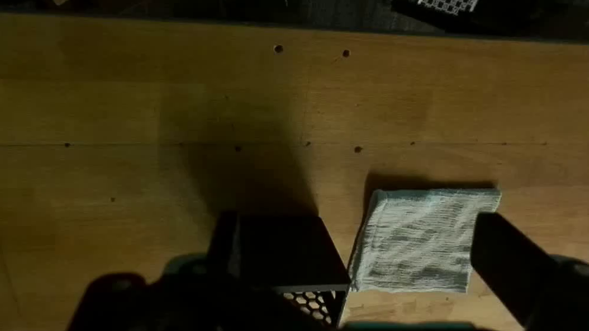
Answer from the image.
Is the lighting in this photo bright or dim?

Dim, with dark shadows

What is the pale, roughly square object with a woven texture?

A piece of cloth

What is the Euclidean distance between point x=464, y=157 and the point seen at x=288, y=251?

0.288 m

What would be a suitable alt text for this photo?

A pale folded cloth lies on a wooden surface near dark gripper parts.

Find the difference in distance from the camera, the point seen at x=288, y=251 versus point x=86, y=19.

0.119 m

